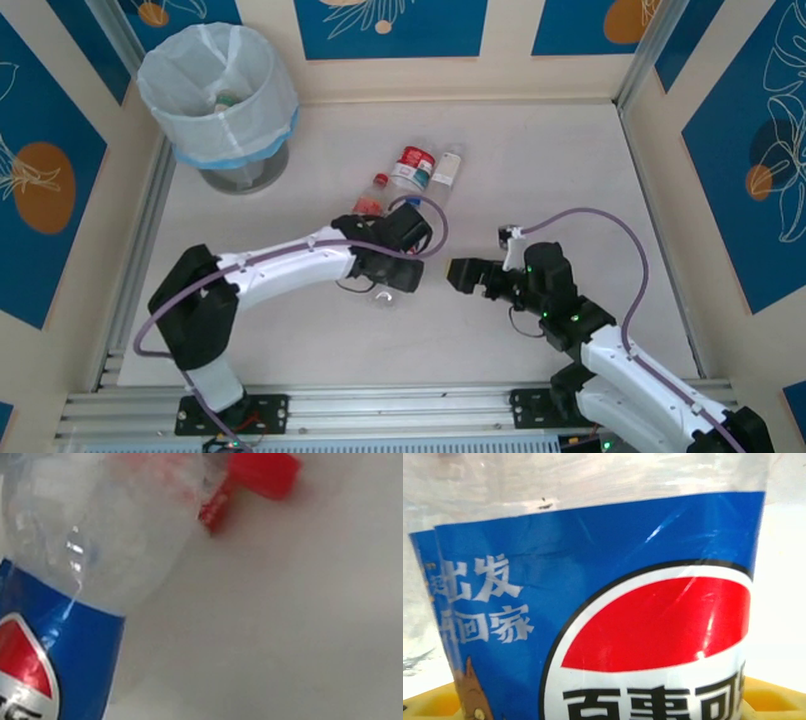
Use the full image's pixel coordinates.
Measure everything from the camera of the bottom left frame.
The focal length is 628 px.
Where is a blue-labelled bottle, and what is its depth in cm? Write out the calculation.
Location: (59, 609)
Opposite edges: (2, 500), (178, 554)
Apparent size = √((178 − 2)² + (554 − 500)²) = 184 px
True size ≈ 5.5 cm
Depth = focal length × true size / apparent size = 628 × 5.5 / 184 = 18.8 cm
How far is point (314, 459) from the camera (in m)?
0.30
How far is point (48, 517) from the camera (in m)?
0.18
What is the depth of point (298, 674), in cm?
25.8
